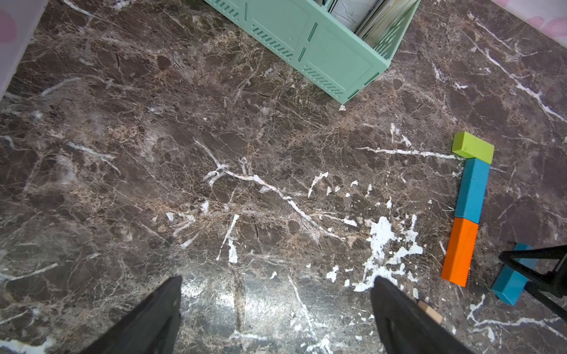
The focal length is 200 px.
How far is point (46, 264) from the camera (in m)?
0.207
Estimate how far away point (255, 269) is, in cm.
24.6
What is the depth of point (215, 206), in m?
0.242
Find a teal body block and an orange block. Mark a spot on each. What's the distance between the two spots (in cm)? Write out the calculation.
Teal body block: at (475, 173), depth ~ 30.2 cm
Orange block: at (465, 229), depth ~ 29.1 cm
Gap across the image ~ 8.1 cm
Depth gap = 30.2 - 29.1 = 1.1 cm
Total distance = sqrt(gap across the image**2 + depth gap**2) = sqrt(8.1**2 + 1.1**2) = 8.2 cm
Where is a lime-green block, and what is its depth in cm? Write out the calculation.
Location: (469, 146)
Edges: (453, 140), (492, 156)
Apparent size = sqrt((492 - 453)**2 + (156 - 140)**2) = 42 px
Actual size ~ 6.3 cm
Depth = focal length * actual size / apparent size = 200 * 6.3 / 42 = 30.0 cm
